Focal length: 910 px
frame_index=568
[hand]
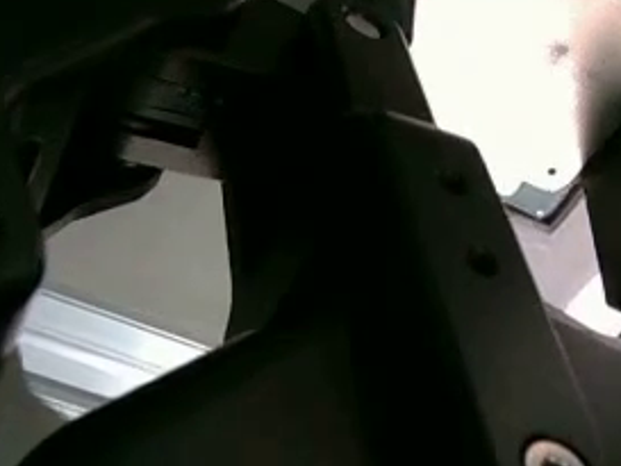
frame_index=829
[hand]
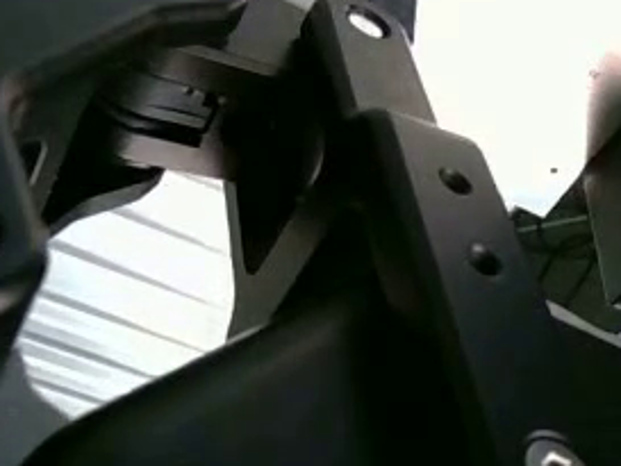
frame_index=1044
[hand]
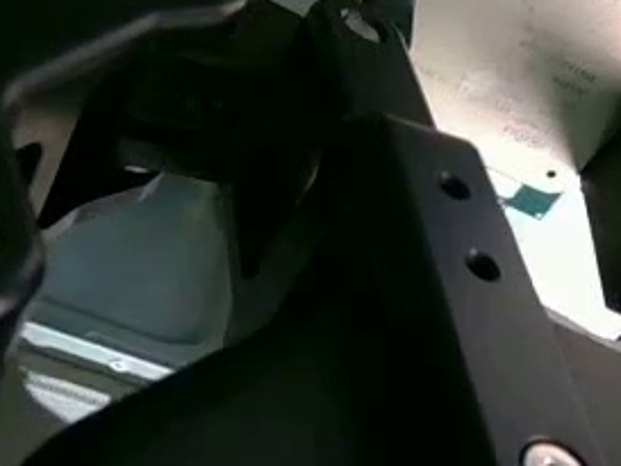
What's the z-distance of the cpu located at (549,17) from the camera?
13.8 centimetres

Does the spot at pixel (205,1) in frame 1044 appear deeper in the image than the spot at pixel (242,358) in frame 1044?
yes

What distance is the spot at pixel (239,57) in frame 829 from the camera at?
10.8 centimetres

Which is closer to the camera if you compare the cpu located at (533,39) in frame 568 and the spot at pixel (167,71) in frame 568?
the spot at pixel (167,71) in frame 568

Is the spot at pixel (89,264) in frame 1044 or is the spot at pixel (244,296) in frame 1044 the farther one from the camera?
the spot at pixel (89,264) in frame 1044

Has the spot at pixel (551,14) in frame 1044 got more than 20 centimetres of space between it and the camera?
no

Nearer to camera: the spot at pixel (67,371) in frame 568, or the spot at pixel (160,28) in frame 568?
the spot at pixel (160,28) in frame 568

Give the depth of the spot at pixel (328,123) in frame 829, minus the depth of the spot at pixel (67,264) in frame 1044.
-19.3 centimetres

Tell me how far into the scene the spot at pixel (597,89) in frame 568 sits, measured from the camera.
14.4 centimetres

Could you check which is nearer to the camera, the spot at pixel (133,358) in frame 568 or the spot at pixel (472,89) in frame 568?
the spot at pixel (472,89) in frame 568

